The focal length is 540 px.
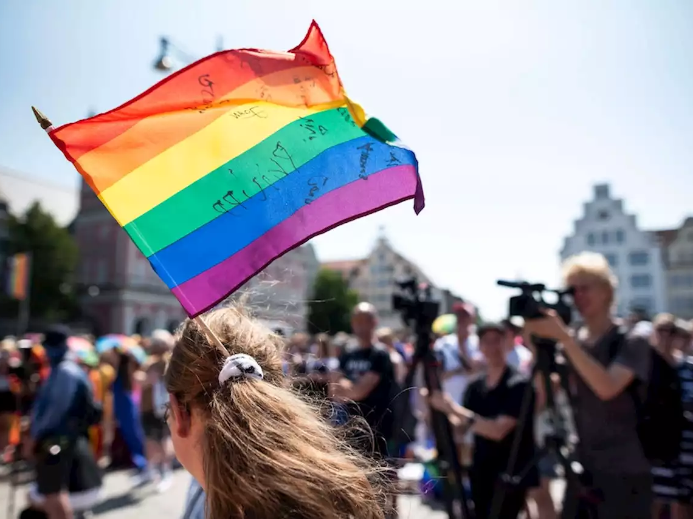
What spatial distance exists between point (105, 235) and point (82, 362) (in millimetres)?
40006

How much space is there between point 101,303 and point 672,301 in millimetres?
45866

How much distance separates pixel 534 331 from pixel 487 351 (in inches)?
43.5

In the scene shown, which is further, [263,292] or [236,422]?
[263,292]

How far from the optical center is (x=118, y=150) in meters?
1.50

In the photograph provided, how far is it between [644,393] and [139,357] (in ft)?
22.1

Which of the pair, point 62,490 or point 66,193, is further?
point 66,193

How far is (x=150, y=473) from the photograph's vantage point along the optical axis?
23.4ft

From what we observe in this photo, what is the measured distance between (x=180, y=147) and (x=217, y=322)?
552 mm

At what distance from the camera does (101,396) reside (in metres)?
8.29

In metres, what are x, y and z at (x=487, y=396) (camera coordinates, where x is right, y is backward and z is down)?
(0.91, -3.52, 0.88)

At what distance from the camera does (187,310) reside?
1.28m

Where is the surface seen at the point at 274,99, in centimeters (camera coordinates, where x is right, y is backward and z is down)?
(-24, -180, -53)

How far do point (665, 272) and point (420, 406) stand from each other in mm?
45328

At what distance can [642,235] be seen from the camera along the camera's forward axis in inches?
1786

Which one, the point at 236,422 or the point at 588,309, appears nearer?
the point at 236,422

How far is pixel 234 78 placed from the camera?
5.71 feet

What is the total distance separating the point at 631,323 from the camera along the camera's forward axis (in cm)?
821

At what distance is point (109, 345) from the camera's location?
9.68 metres

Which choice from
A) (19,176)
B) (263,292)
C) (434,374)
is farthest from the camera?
(19,176)

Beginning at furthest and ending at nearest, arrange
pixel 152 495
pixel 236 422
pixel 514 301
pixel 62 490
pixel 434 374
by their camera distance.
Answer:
pixel 152 495
pixel 62 490
pixel 434 374
pixel 514 301
pixel 236 422

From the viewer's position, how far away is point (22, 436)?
6.62 m

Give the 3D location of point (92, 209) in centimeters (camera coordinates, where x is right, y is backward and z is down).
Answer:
(-2138, -4513, -420)
